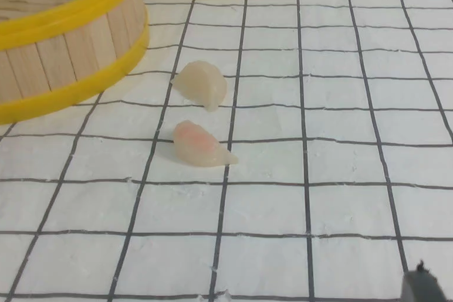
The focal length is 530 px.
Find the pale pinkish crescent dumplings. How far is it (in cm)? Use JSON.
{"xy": [200, 148], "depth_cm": 31.4}
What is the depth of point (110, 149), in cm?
33.2
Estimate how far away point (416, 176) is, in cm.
31.4
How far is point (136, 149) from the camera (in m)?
0.333
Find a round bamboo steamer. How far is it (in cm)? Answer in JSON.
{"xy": [31, 73], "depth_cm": 34.0}
